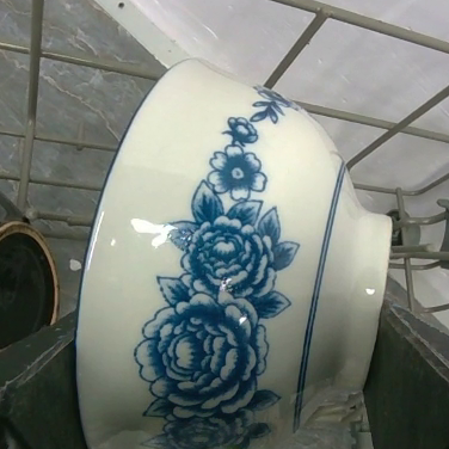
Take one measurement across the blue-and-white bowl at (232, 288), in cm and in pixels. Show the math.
Actual size ~ 6.4 cm
Edge pixels: (86, 257), (378, 311)
Apparent size = sqrt((378 - 86)**2 + (311 - 257)**2) = 297 px
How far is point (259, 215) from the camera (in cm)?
10.3
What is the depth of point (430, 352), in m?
0.093
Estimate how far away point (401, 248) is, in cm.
35.2
